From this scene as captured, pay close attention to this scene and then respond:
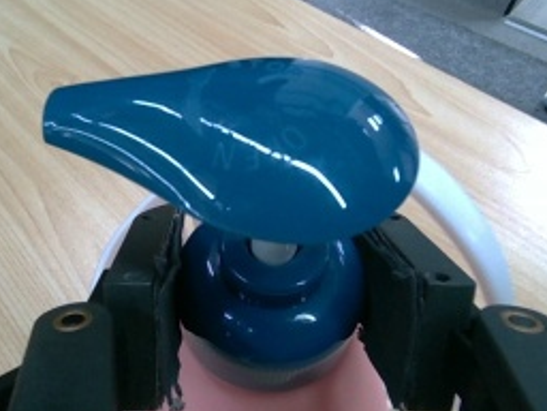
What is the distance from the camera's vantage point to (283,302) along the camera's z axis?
0.082 m

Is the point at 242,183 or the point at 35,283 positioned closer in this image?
the point at 242,183

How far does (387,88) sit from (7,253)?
0.894 feet

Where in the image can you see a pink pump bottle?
[276, 407]

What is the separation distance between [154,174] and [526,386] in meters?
0.054

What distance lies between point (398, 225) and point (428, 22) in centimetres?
148.4

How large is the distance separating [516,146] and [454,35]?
3.987 ft

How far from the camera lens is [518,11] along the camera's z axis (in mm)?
1449

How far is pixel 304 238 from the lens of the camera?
0.063 metres

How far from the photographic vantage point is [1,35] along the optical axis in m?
0.353

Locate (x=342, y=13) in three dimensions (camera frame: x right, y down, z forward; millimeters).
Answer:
(203, -574, 1429)

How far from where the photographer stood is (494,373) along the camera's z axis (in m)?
0.064

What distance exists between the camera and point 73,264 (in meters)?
0.245

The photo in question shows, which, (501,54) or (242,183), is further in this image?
(501,54)

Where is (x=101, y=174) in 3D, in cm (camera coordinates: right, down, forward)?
(-10.8, -1.9, 28.1)

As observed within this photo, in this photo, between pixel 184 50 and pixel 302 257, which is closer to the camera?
pixel 302 257

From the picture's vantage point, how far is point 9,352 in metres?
0.216

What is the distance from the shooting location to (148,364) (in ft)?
0.240
